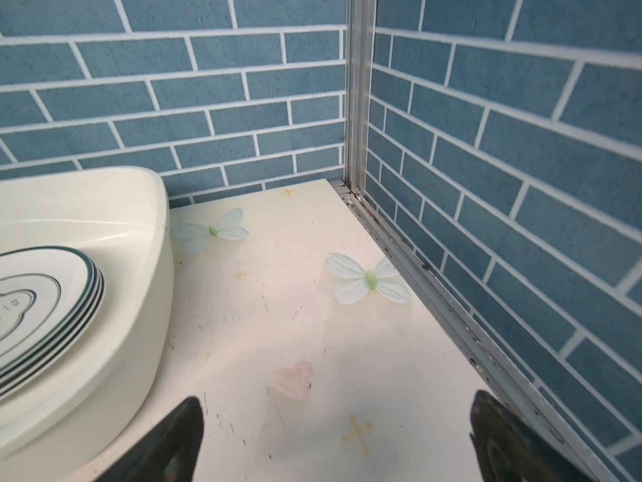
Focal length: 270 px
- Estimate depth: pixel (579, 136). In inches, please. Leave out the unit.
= 7
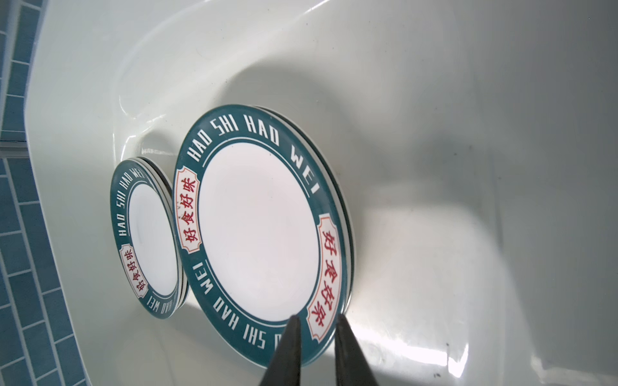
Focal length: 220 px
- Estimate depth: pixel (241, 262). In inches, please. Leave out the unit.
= 7
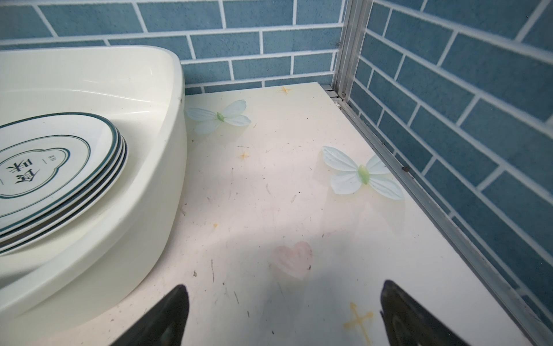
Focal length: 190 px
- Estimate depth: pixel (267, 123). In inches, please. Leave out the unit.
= 13
